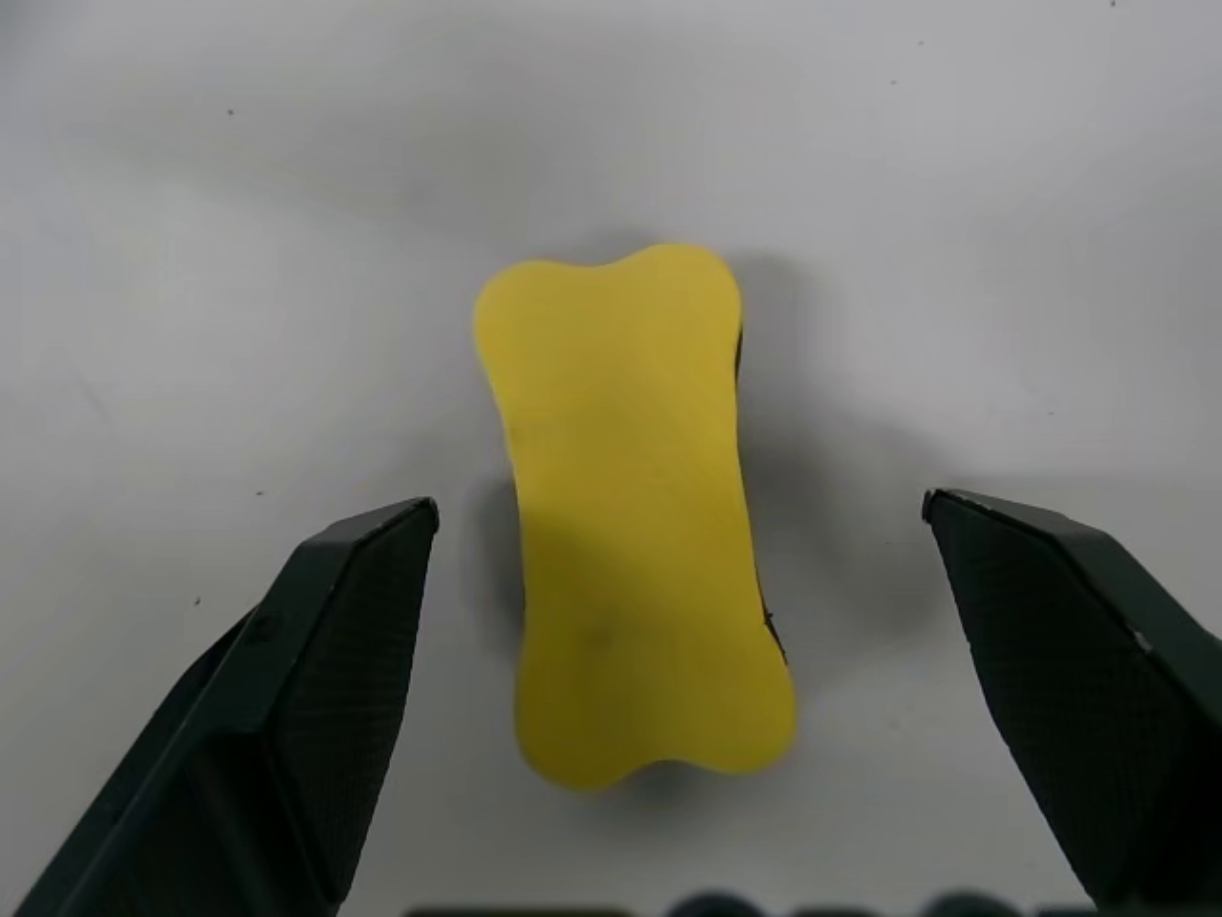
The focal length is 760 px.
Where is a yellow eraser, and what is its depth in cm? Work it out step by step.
Location: (652, 654)
Endpoints: (608, 264), (660, 760)
Apparent span = √((660 - 608)² + (760 - 264)²) = 499 px
True span ≈ 6.4 cm
Distance = focal length · true span / apparent span = 760 · 6.4 / 499 = 9.7 cm
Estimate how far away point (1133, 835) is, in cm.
6.5
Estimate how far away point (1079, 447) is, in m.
0.112
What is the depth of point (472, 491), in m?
0.115
